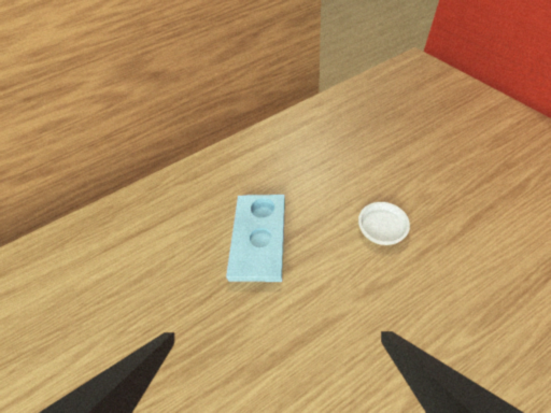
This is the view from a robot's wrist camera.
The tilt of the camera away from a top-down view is 35 deg.
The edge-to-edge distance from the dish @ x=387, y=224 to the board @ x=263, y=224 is 4 inches.
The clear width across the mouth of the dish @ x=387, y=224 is 2 inches.
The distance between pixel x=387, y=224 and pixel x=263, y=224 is 6 inches.
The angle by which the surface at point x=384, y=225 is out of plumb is 90 deg.
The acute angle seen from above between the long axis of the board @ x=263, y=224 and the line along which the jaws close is 87 deg.
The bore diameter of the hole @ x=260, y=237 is 1 inch.
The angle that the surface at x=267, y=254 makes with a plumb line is 90 deg.
